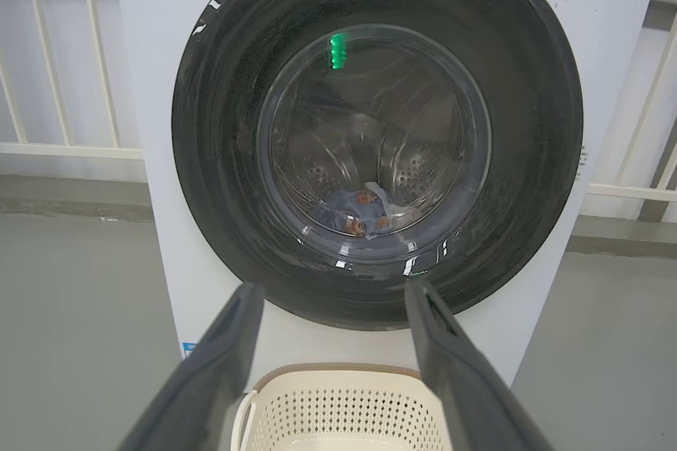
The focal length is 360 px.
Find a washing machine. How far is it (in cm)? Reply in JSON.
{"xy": [376, 106], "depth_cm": 47.2}
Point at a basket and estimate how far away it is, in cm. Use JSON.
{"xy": [340, 422], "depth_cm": 58.3}
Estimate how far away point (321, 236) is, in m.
0.525
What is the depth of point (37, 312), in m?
0.802
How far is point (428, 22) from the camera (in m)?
0.368
